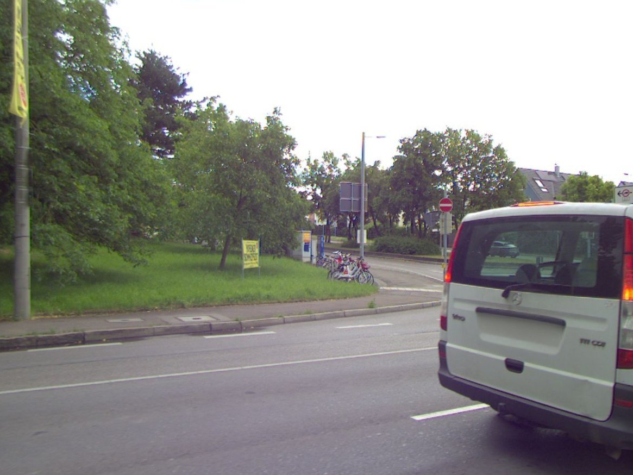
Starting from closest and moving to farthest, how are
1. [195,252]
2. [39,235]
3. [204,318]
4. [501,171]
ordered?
1. [204,318]
2. [39,235]
3. [195,252]
4. [501,171]

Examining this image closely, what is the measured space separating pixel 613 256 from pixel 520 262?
0.69m

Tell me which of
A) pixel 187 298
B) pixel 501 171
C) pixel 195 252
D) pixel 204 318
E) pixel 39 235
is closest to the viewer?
pixel 204 318

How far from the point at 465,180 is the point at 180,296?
41.1 metres

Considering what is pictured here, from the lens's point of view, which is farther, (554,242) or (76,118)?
(76,118)

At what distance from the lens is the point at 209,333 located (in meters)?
10.2

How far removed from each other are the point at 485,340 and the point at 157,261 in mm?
22660

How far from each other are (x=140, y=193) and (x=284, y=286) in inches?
235

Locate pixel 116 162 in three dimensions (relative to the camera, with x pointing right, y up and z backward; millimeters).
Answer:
(-6112, 2190, -16503)

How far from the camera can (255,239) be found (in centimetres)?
2162

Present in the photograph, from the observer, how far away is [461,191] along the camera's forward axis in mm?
51803

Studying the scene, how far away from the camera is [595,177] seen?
67010 millimetres

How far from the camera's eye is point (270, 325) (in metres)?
11.5

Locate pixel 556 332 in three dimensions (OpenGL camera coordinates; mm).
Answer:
(1620, -617, -3579)

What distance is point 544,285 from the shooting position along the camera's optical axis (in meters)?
3.64

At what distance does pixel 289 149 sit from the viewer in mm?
26885

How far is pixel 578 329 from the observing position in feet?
11.1

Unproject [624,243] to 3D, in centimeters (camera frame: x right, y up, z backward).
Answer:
(197, -4, -340)

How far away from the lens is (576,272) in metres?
3.77

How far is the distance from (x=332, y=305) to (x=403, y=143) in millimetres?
38619

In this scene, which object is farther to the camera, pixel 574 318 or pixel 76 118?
pixel 76 118

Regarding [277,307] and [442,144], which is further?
[442,144]

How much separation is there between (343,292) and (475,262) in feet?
44.4
